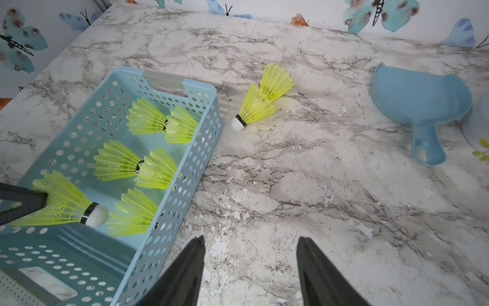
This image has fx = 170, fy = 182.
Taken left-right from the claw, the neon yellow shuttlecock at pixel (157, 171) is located 13.1 cm left.
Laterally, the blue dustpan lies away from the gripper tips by 30.9 cm right.
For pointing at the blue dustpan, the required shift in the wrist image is up.
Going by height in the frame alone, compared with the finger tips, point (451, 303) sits lower.
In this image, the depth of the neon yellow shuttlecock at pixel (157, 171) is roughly 25.0 cm.
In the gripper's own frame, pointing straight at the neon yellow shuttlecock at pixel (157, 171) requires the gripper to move down.
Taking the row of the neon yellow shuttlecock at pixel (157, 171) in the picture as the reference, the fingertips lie below it.
